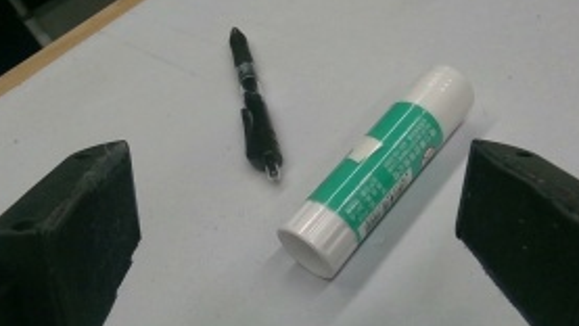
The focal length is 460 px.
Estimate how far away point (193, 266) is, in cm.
18.8
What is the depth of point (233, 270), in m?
0.181
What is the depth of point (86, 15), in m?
1.561
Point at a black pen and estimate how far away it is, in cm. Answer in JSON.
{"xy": [262, 145], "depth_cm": 21.3}
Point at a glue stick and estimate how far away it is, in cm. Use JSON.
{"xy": [345, 207], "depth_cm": 15.6}
